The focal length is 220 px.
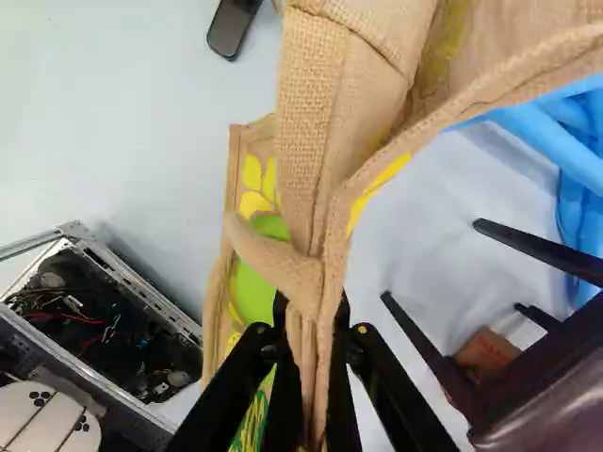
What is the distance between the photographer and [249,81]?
0.544 m

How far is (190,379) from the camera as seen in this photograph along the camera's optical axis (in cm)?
61.1

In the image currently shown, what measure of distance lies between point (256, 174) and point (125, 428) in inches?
20.86

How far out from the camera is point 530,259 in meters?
0.807

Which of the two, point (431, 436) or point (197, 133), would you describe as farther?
point (197, 133)

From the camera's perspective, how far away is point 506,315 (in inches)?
34.57

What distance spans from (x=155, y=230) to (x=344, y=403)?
0.695 m

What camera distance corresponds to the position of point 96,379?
373 millimetres

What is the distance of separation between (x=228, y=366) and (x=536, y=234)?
3.510ft

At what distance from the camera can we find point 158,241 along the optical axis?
63.1cm

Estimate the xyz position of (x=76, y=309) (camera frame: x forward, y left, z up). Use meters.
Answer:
(0.505, 0.538, -0.171)

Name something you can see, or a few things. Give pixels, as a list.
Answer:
- bag [216,312]

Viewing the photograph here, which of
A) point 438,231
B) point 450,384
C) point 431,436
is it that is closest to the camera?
point 431,436

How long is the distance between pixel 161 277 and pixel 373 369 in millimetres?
731

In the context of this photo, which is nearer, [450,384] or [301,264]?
[301,264]

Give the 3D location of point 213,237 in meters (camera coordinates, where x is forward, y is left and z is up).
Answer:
(0.646, 0.278, -0.008)

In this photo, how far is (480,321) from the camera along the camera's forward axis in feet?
2.854

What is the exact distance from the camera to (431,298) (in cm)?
80.4
